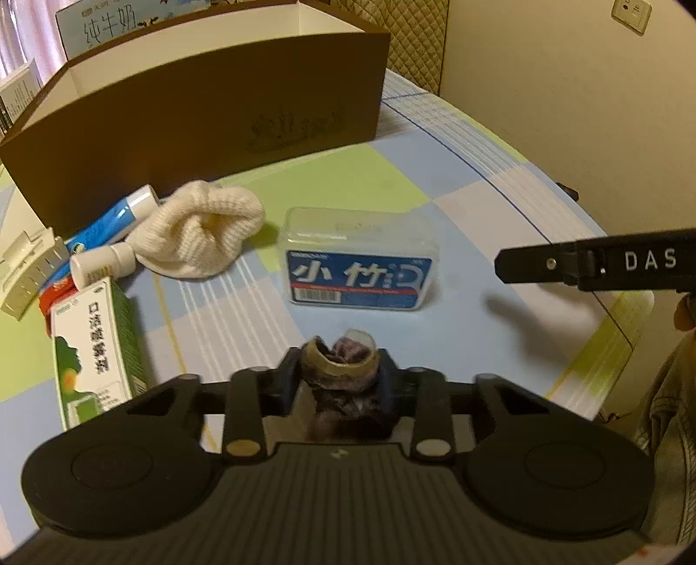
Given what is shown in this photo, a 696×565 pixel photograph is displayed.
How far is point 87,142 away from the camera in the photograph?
0.574 ft

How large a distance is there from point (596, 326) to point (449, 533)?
0.249 metres

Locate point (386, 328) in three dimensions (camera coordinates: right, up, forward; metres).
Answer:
(0.028, -0.031, 0.197)

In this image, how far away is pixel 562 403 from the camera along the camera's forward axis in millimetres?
168

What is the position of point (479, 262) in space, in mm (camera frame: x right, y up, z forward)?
(104, 11, 228)

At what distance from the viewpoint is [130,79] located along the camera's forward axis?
0.158m

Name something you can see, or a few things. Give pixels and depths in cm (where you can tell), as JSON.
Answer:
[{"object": "clear floss-pick box", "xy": [359, 261]}, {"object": "white knit sock", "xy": [200, 235], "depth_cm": 18.3}, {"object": "dark rolled sock", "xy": [348, 354], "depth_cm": 12.9}, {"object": "blue toothpaste tube", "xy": [113, 222], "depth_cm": 21.3}, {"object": "big open brown box", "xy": [196, 117], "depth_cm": 21.1}]

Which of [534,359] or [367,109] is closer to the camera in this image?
[534,359]

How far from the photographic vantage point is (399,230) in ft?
0.548

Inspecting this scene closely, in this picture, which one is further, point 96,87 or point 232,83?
point 96,87

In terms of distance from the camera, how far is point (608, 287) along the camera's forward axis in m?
0.087

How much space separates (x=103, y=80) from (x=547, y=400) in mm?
536

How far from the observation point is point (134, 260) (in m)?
0.202

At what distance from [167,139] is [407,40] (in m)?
0.797

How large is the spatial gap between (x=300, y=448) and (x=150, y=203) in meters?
0.236

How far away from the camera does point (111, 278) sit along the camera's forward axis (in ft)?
0.572

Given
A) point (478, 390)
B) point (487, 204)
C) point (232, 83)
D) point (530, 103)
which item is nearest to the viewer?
point (478, 390)

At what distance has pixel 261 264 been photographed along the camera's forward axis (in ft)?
0.721
